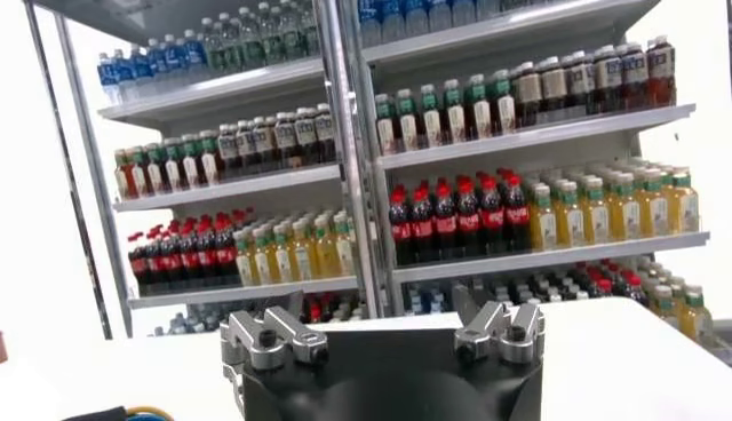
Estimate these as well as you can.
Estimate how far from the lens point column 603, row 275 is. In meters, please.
1.213 m
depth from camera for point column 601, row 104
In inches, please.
42.8 in
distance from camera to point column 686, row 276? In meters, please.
1.420 m
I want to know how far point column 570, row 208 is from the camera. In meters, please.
1.087 m
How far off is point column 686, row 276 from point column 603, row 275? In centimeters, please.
49.2 cm
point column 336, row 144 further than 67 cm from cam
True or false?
True
